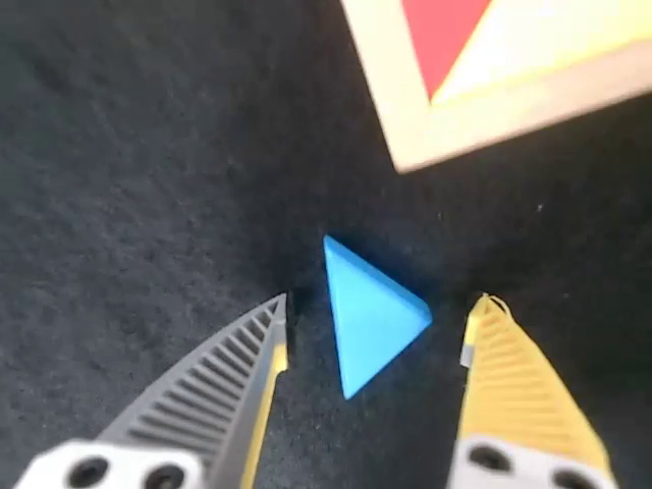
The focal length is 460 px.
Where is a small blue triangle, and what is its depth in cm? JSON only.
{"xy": [372, 315], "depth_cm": 11.9}
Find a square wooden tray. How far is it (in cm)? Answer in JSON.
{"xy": [489, 114], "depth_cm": 10.1}
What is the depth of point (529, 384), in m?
0.092
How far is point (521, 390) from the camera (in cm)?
9.0
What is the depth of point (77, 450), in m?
0.073
